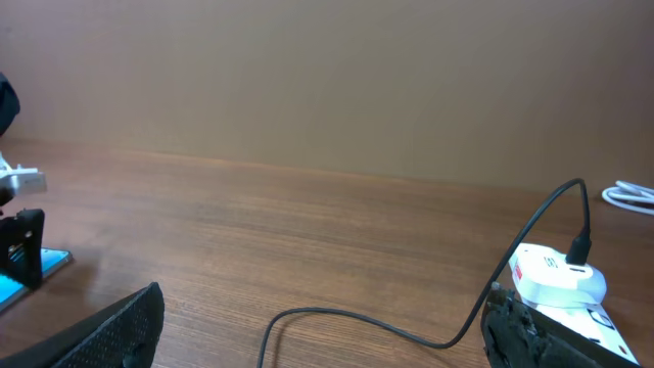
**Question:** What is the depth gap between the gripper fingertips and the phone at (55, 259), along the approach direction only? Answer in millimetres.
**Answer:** about 241 mm

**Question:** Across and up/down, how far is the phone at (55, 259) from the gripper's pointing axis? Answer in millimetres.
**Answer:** 318 mm to the left, 171 mm down

